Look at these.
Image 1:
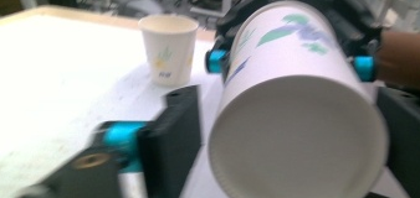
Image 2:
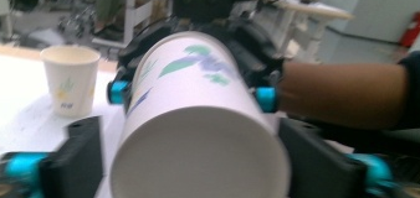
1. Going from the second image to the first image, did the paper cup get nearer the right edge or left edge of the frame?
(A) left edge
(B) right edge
(B) right edge
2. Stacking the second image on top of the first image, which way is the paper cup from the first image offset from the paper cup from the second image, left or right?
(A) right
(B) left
(A) right
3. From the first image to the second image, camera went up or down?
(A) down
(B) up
(B) up
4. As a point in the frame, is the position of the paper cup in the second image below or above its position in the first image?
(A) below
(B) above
(A) below
